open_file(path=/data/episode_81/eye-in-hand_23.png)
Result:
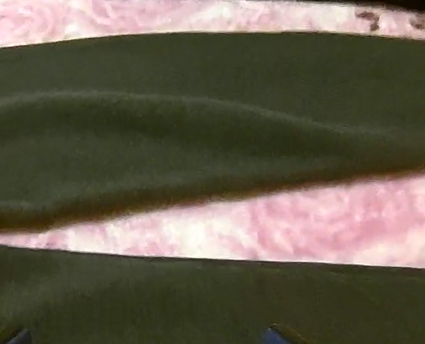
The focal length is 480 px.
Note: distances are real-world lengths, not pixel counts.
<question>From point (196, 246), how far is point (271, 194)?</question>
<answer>2.5 inches</answer>
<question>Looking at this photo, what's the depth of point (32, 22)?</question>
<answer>17.5 inches</answer>
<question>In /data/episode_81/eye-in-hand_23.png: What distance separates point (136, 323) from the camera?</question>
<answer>11.1 inches</answer>
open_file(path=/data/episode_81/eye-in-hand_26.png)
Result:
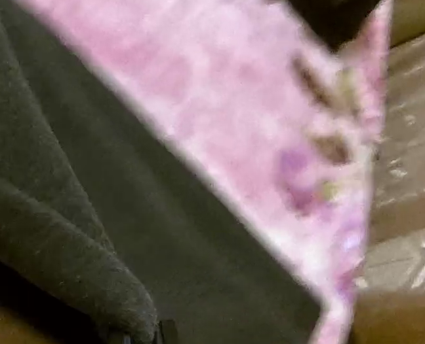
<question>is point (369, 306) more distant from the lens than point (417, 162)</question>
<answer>No</answer>
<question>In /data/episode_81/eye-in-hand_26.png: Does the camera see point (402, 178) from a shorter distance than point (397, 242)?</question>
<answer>No</answer>
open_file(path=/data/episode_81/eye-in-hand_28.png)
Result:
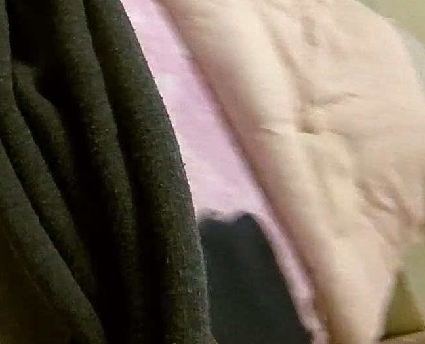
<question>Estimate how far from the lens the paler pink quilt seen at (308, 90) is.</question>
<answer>47.5 inches</answer>
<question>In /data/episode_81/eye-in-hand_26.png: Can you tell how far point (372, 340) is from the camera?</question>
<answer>39.3 inches</answer>
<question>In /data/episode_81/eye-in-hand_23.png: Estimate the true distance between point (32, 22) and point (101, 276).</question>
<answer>11.0 inches</answer>
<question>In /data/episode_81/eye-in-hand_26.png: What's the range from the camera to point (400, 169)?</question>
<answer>52.3 inches</answer>
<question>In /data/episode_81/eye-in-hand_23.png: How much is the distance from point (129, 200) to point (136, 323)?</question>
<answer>3.5 inches</answer>
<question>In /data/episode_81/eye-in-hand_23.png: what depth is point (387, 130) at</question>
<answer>14.0 inches</answer>
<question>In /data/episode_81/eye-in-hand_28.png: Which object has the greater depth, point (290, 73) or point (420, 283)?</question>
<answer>Point (420, 283)</answer>
